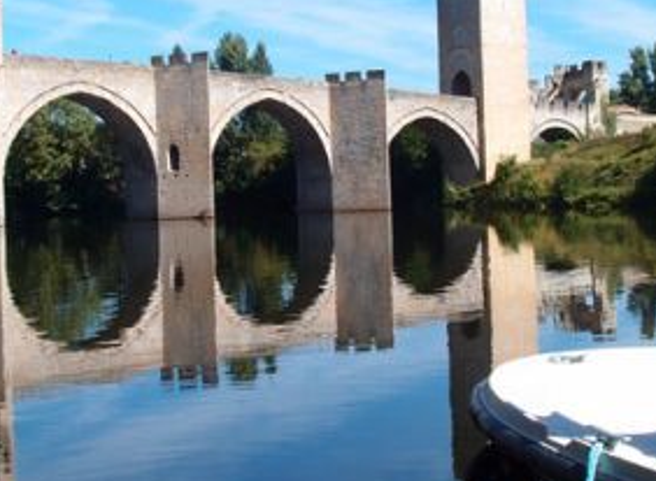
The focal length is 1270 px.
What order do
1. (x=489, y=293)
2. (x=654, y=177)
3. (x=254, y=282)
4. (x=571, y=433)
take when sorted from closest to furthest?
(x=571, y=433), (x=489, y=293), (x=254, y=282), (x=654, y=177)

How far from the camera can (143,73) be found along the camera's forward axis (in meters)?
39.0

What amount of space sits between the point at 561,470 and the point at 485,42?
46.1 m

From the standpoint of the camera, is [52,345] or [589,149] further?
[589,149]

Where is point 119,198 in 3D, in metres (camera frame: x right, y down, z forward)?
(-8.25, -1.67, 50.04)

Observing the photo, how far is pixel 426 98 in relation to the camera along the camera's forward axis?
47.1 m

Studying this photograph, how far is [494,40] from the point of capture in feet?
163

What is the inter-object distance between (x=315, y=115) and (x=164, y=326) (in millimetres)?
30823

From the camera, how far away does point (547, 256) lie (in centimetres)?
2235

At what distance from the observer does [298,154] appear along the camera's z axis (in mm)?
46571

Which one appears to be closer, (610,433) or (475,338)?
(610,433)

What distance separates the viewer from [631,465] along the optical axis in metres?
4.06

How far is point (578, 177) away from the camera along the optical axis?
4149cm

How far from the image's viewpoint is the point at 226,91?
40.9 meters

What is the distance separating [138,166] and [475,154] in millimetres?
14993

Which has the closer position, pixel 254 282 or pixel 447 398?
pixel 447 398

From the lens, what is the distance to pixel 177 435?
8158 millimetres

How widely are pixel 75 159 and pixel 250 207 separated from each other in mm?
7232

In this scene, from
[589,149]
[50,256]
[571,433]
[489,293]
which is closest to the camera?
[571,433]

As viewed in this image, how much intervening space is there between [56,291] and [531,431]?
14.4 m

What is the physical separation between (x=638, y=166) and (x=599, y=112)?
80.5ft

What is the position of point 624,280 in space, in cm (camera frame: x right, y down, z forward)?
(406, 53, 1759)

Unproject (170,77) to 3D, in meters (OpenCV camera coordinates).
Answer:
(-4.92, -5.10, 39.31)
